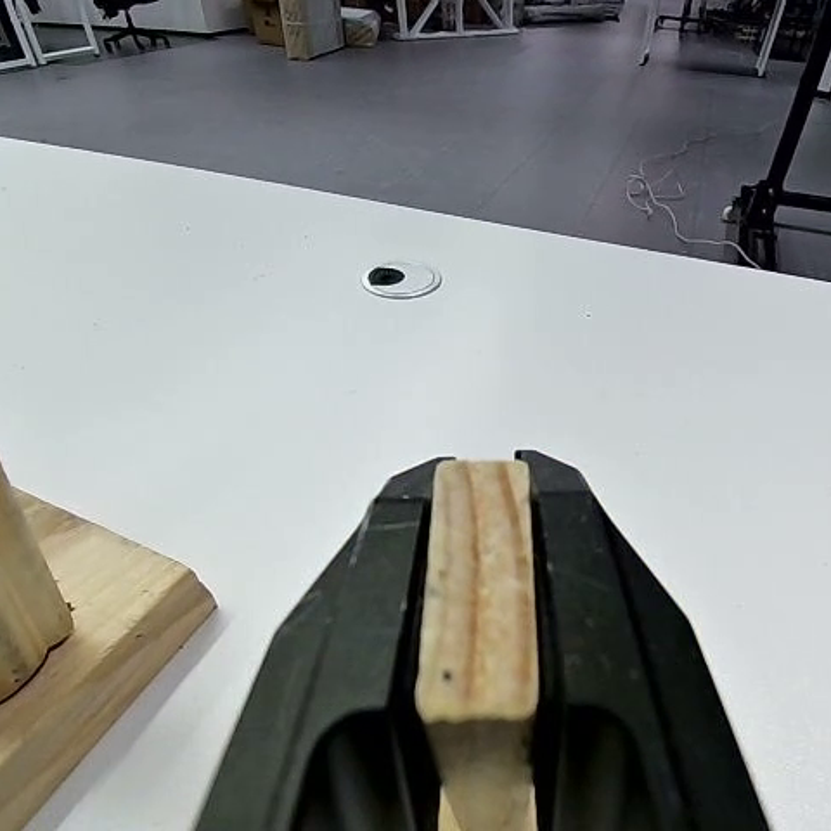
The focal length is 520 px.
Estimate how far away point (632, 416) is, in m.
0.27
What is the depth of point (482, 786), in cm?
6.4
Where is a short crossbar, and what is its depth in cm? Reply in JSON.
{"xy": [482, 589], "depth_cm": 6.4}
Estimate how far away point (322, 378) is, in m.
0.28
